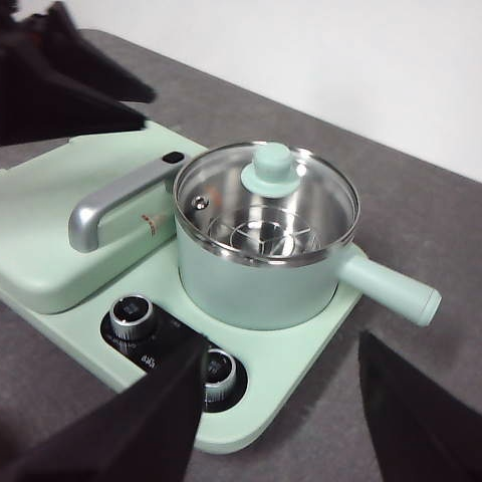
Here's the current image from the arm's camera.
Real-world size check: the knob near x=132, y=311 or the lid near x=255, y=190, which is smaller? Answer in JSON. -> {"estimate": "knob"}
In the picture, would the lid be moved right or left to get to the knob? Answer in JSON. -> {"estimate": "left"}
If someone slid the knob over to the lid, would it travel up or down in the frame? Answer in JSON. -> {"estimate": "up"}
